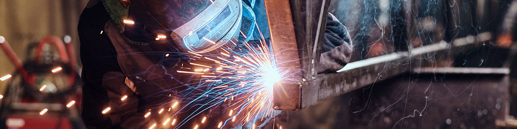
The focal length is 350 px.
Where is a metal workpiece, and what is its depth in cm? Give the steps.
Location: (374, 72)
Endpoints: (275, 98), (490, 38)
Apparent span = sqrt((490 - 275)^2 + (98 - 38)^2) = 223 px
Actual span: about 83.7 cm
Distance from the camera = focal length * actual span / apparent span = 350 * 83.7 / 223 = 131.4 cm
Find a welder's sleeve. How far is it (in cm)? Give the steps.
Location: (334, 47)
Endpoints: (331, 72), (337, 19)
Apparent span = sqrt((337 - 331)^2 + (72 - 19)^2) = 53 px
Actual span: about 16.2 cm
Distance from the camera = focal length * actual span / apparent span = 350 * 16.2 / 53 = 107.0 cm
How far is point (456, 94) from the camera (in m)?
1.831
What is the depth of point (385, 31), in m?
1.782
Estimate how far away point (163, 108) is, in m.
1.314
